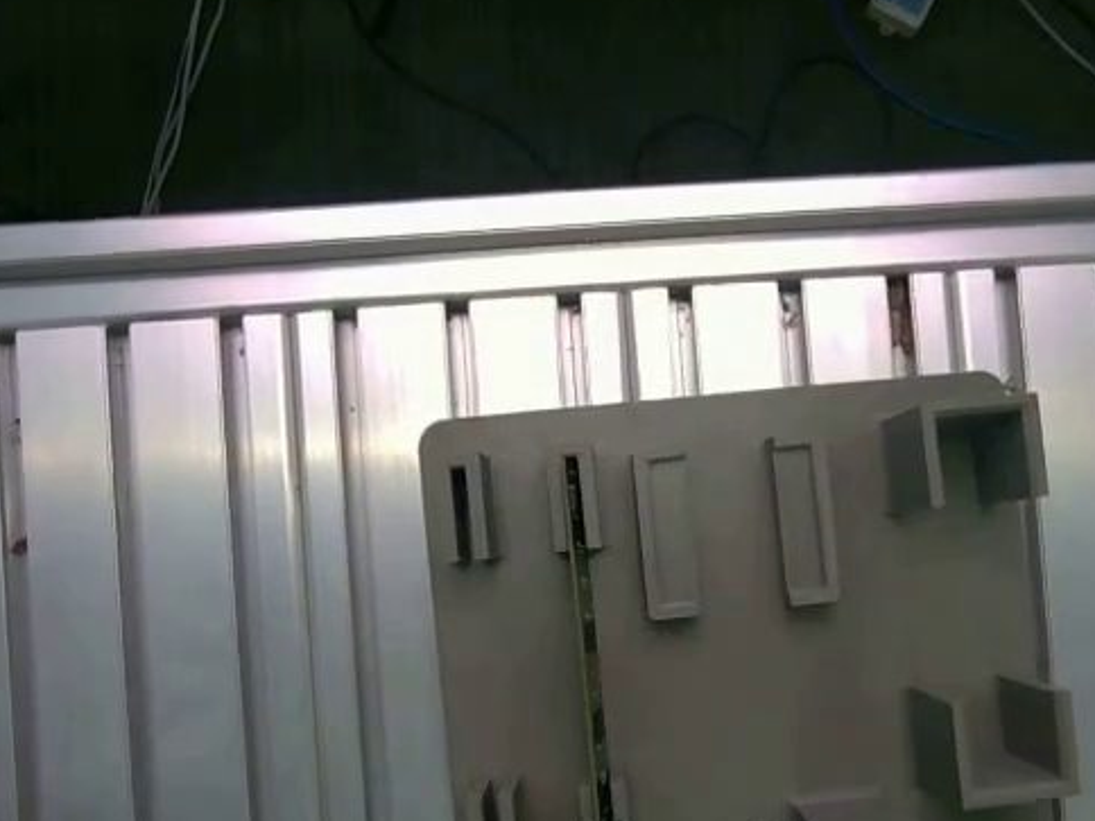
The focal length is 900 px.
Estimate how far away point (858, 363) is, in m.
0.32
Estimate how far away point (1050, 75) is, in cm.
119.4
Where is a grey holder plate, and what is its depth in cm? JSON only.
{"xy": [777, 611], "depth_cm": 31.0}
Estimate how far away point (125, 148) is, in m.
1.14
